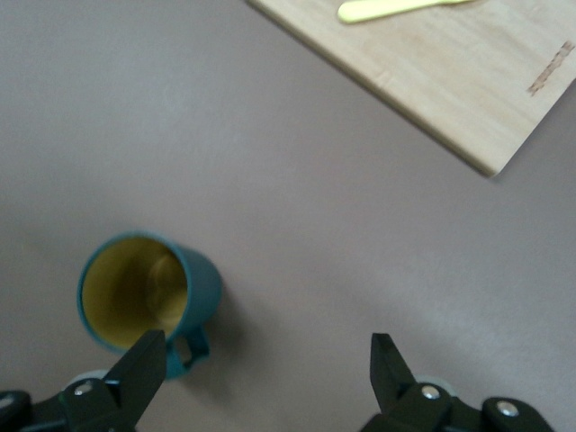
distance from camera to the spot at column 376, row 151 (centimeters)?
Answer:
Approximately 34.7 cm.
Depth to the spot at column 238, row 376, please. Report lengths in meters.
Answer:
Approximately 0.316 m.
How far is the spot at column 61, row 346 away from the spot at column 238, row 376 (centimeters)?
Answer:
Approximately 17.1 cm.
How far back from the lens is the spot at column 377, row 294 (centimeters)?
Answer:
Approximately 32.3 cm.
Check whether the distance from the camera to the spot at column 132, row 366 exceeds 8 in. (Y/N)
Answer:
N.
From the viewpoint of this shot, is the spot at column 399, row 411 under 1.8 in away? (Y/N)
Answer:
N.
